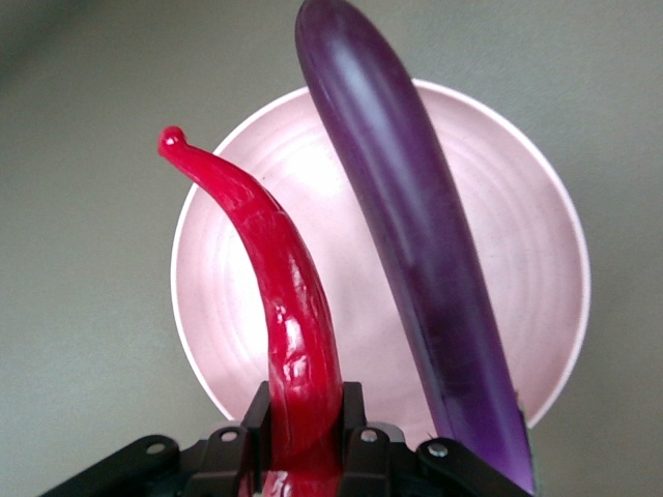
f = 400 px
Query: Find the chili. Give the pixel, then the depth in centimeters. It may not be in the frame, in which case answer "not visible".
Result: 285,312, 14.1 centimetres
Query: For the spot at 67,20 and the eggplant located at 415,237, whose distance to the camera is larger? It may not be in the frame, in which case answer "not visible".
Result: spot at 67,20
